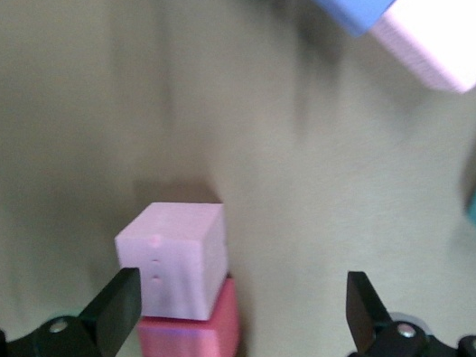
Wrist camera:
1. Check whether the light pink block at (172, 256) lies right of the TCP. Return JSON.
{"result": false}
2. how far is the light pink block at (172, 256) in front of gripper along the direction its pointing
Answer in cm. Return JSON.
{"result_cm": 6.6}
